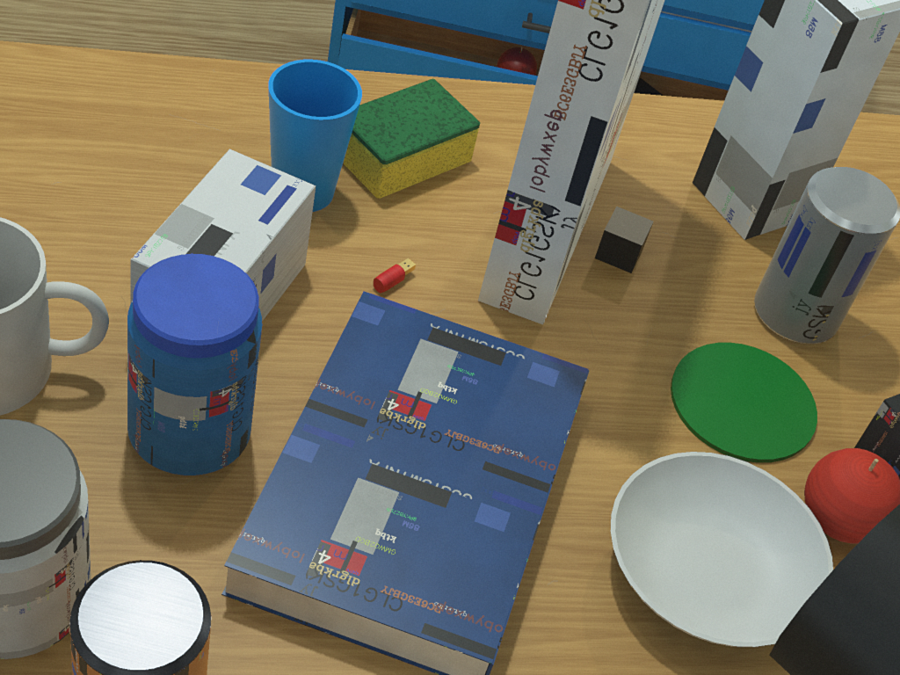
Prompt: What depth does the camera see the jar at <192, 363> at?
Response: about 31.4 in

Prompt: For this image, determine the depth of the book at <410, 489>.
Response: about 33.9 in

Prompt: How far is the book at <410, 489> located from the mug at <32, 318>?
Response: about 9.8 in

